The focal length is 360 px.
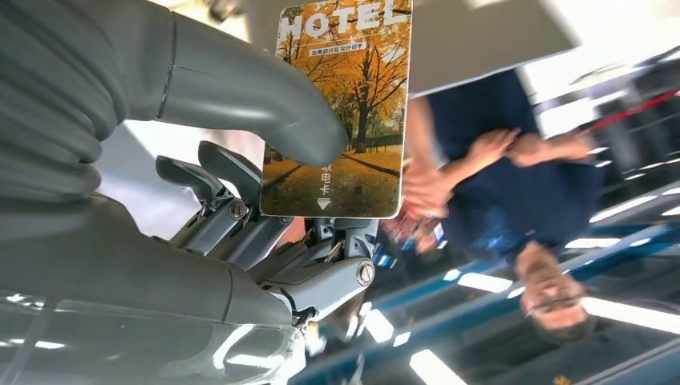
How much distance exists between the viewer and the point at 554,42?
49.2cm

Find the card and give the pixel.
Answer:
(344, 113)
